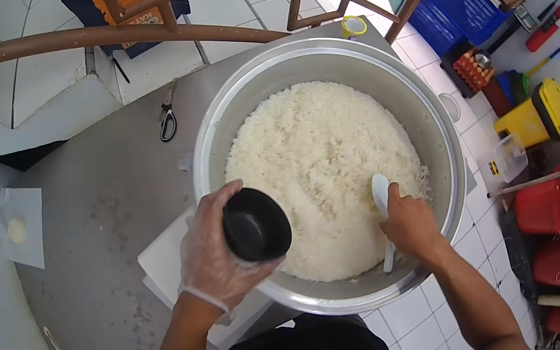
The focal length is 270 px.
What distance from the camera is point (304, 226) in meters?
0.48

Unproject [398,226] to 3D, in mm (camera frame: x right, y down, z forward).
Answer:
(190, 88, 399)

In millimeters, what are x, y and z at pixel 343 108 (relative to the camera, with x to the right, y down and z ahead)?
(132, -139, 537)

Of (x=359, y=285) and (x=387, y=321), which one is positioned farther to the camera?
(x=387, y=321)

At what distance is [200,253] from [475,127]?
215.4 centimetres

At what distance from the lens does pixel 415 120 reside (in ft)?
1.66

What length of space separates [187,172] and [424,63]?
2.11 meters

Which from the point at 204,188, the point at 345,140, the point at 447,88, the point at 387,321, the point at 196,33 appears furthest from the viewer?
the point at 447,88

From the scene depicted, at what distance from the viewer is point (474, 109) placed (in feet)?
5.50

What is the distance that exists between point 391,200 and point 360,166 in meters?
0.11

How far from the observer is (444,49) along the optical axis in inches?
67.59

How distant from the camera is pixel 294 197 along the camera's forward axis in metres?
0.52

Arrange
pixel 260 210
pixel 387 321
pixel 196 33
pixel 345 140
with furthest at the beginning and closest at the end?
pixel 387 321, pixel 196 33, pixel 345 140, pixel 260 210

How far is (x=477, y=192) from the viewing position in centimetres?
152.8

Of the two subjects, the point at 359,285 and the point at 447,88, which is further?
the point at 447,88

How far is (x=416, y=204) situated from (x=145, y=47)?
0.84 meters

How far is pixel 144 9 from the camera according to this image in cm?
45.5

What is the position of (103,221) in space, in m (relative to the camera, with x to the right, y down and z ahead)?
(-0.476, 0.138, 0.602)

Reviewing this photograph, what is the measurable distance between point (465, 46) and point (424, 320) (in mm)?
2138

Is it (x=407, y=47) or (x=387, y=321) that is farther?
(x=407, y=47)

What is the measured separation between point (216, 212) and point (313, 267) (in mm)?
278

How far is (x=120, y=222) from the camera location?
23.73 inches

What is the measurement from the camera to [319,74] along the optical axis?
0.54m
